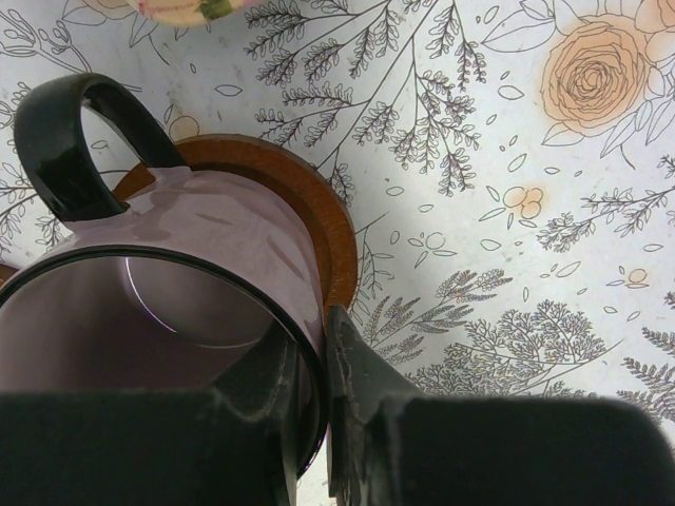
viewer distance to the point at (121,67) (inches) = 6.6
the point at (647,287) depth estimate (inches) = 8.3
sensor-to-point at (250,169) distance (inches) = 6.8
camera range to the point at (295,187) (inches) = 6.9
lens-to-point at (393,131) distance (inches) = 7.1
